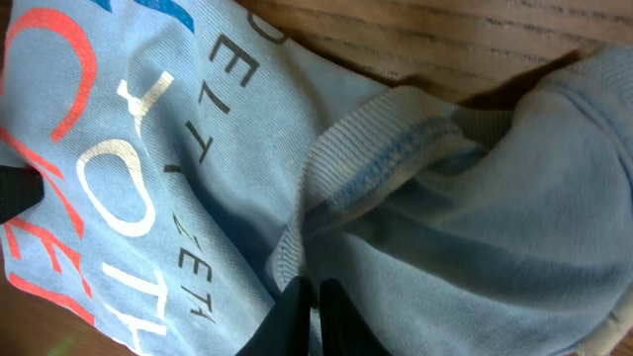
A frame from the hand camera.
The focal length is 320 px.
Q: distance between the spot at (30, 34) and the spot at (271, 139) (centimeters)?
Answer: Estimated: 11.2cm.
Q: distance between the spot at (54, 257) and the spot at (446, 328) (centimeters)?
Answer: Estimated: 17.6cm.
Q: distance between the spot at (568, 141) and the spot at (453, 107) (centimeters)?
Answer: Estimated: 3.6cm.
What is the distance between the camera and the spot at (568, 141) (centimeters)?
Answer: I'd say 8.3cm.
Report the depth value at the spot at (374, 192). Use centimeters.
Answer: Around 9.0cm.
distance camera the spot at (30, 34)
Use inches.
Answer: It's roughly 5.0in from the lens.
